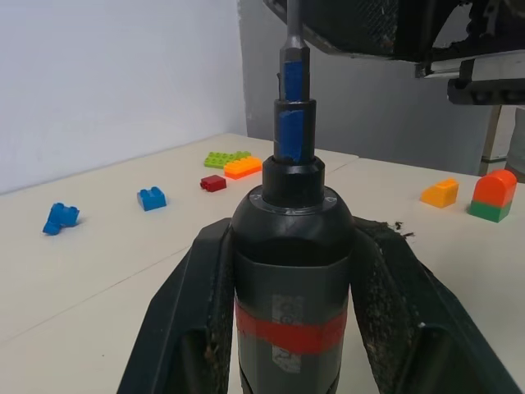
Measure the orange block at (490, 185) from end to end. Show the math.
Real size ≈ 4.2 cm
Endpoints: (477, 182), (514, 192)
Size in pixels = √((514 − 477)² + (192 − 182)²) = 38 px
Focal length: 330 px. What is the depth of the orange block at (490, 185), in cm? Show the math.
Distance = focal length × real size / size in pixels = 330 × 4.2 / 38 = 36.5 cm
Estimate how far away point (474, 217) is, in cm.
39.3
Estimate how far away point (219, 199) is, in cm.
48.3
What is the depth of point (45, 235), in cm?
40.7
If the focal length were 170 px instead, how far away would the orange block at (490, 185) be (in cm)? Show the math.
Distance = focal length × real size / size in pixels = 170 × 4.2 / 38 = 18.8 cm
